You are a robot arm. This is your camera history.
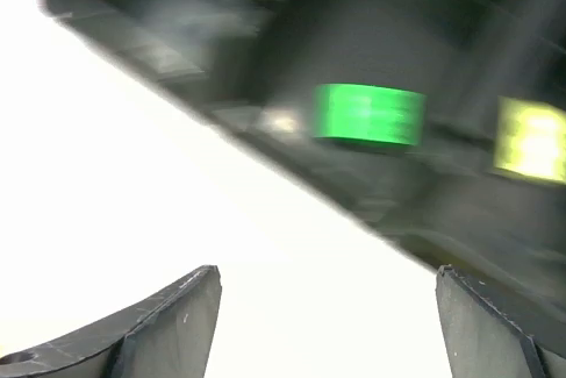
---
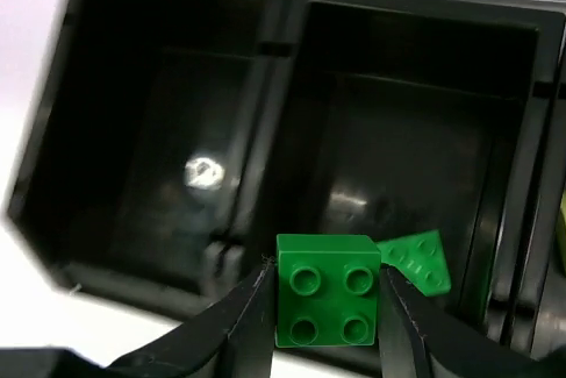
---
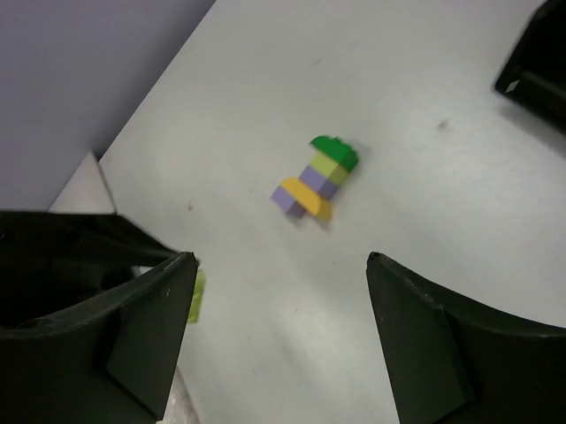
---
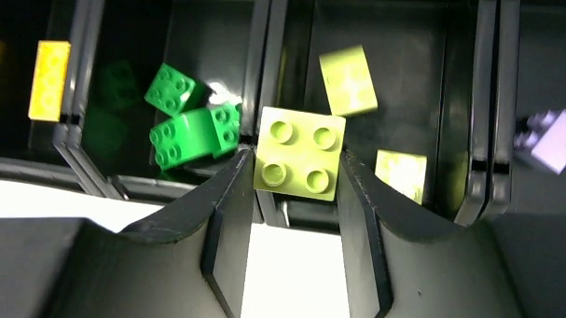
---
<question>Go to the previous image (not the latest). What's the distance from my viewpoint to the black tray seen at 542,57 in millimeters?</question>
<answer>285</answer>
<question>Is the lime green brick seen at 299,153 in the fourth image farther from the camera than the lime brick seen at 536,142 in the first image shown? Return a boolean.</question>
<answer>false</answer>
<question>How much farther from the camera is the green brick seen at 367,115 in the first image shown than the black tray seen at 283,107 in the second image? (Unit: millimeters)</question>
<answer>61</answer>
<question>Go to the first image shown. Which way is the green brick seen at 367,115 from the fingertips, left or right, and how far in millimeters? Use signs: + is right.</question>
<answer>+23</answer>
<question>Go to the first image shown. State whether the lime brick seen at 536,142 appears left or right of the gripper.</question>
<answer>right</answer>
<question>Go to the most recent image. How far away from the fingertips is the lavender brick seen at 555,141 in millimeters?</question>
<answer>162</answer>
